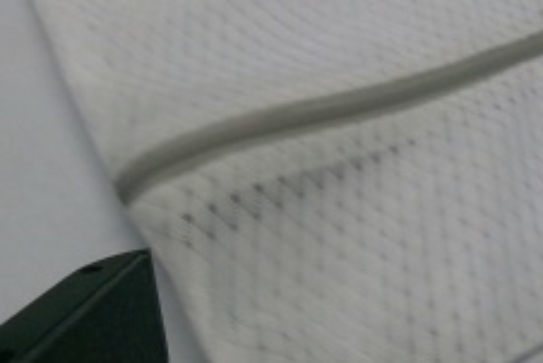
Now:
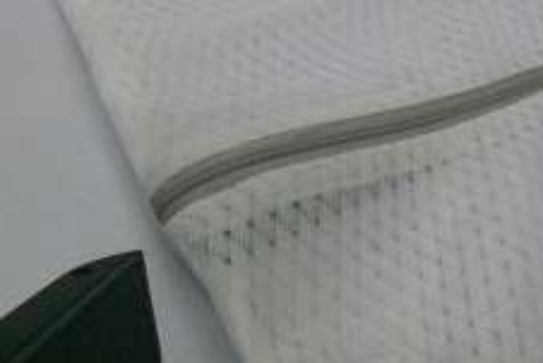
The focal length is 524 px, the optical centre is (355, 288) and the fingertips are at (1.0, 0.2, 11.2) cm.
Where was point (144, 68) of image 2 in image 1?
[109, 48]
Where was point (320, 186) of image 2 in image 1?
[283, 168]
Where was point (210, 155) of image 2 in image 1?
[172, 137]
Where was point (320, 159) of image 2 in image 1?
[284, 141]
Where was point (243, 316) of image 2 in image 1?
[204, 299]
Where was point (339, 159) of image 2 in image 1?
[304, 141]
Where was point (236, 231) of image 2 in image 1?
[197, 215]
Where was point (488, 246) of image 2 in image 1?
[452, 227]
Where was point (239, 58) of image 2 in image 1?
[206, 37]
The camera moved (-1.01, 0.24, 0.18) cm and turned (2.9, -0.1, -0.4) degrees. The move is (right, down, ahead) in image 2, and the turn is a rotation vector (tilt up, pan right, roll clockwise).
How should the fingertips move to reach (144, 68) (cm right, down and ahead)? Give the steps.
Same point in image 1: (109, 48)
Lens distortion: small
Corrected for the turn = (109, 48) rotated by (-2.9, 0.1, 0.4) degrees = (117, 78)
Parallax in x = 117 - 144 = -27 px
Pixels from centre = 117 - 355 = -238 px
Depth = (focal length × move right - pixels from centre × move ahead) / parallax = (524 × (-1.01) - (-238) × 0.18) / (-27) = (-529.24 - (-42.84)) / (-27) = -486.4 / (-27) = 18.0 cm
Right of the camera = (x - centre x) × depth / focal length = (144 - 355) × 18.0 / 524 = -7.2 cm
Down from the camera = (y - centre y) × depth / focal length = (68 - 288) × 18.0 / 524 = -7.6 cm
From the fingertips = (right, down, depth) - fingertips = (-7.2, -7.6, 18.0) - (1.0, 0.2, 11.2) = (-8.2, -7.8, 6.8) cm
Between the fingers? no
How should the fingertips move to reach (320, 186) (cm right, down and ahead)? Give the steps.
Same point in image 1: (283, 168)
Lens distortion: small
Corrected for the turn = (283, 168) rotated by (-2.9, 0.1, 0.4) degrees = (285, 195)
Parallax in x = 285 - 320 = -35 px
Pixels from centre = 285 - 355 = -70 px
Depth = (focal length × move right - pixels from centre × move ahead) / parallax = (524 × (-1.01) - (-70) × 0.18) / (-35) = (-529.24 - (-12.6)) / (-35) = -516.64 / (-35) = 14.8 cm
Right of the camera = (x - centre x) × depth / focal length = (320 - 355) × 14.8 / 524 = -1.0 cm
Down from the camera = (y - centre y) × depth / focal length = (186 - 288) × 14.8 / 524 = -2.9 cm
From the fingertips = (right, down, depth) - fingertips = (-1.0, -2.9, 14.8) - (1.0, 0.2, 11.2) = (-2.0, -3.1, 3.6) cm
Between the fingers? no
